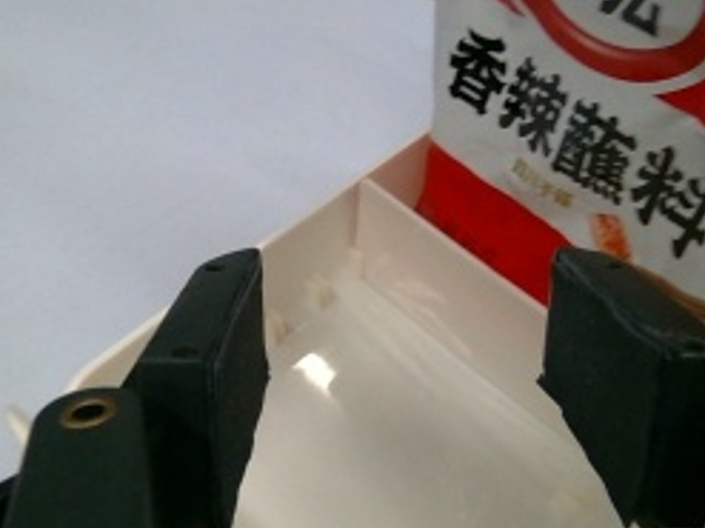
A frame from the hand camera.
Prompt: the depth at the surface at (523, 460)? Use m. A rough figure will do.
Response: Around 0.23m.

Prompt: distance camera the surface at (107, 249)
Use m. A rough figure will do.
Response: It's roughly 0.29m from the lens.

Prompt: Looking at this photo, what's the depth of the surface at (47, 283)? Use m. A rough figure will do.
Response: Estimated at 0.27m.

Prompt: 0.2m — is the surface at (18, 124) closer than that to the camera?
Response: No.

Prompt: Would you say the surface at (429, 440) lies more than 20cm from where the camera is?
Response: Yes.

